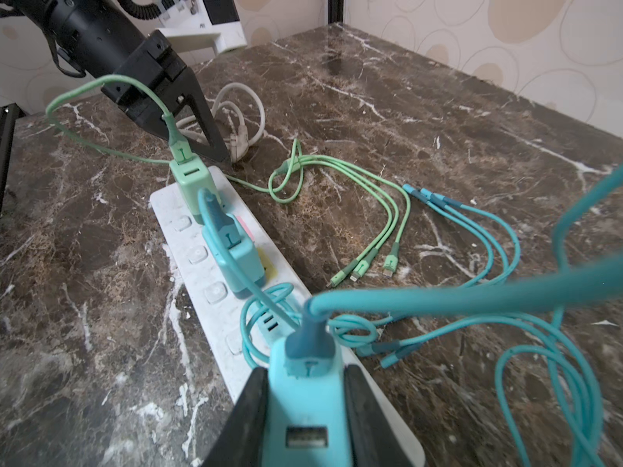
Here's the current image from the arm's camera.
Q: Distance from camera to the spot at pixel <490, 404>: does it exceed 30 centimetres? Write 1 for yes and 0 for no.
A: 0
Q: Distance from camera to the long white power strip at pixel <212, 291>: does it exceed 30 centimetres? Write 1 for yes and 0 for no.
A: 0
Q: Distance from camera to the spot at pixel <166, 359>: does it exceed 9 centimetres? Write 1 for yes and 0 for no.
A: 1
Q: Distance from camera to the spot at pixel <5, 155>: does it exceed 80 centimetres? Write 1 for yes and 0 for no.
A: 0
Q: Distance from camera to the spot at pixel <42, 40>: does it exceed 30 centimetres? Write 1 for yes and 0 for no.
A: 1
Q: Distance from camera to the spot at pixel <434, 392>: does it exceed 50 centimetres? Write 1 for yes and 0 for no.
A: 0
